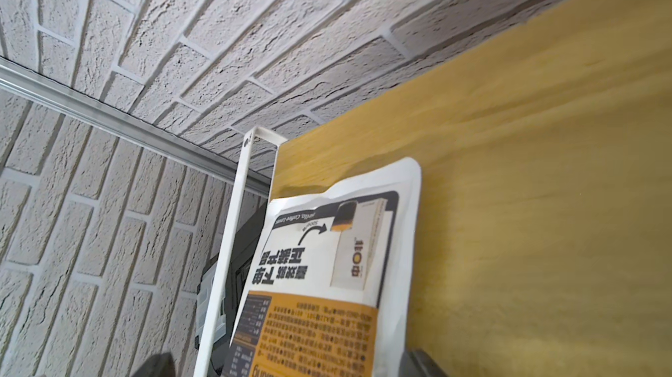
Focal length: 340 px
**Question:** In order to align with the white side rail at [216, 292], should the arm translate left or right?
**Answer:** Left.

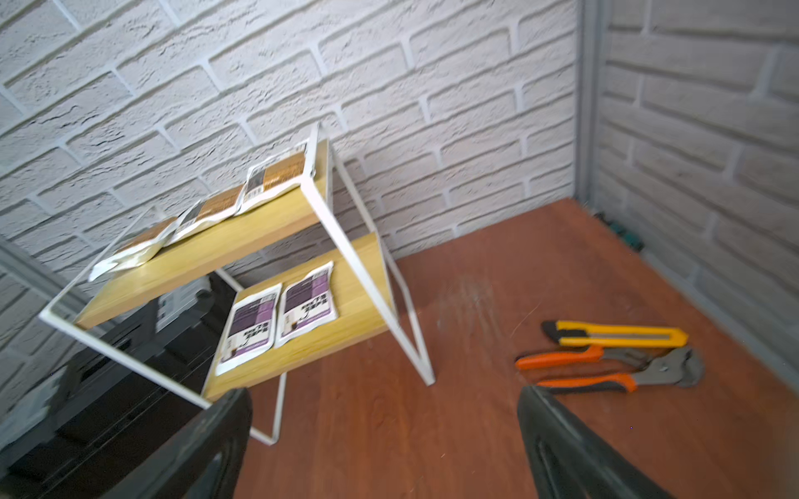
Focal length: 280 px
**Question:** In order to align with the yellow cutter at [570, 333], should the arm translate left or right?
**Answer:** Right.

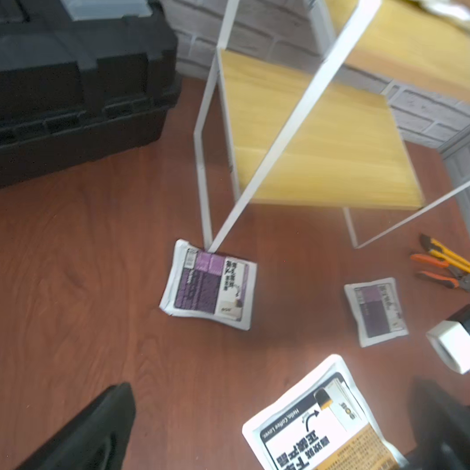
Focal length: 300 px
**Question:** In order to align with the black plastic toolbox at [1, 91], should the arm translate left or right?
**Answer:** Left.

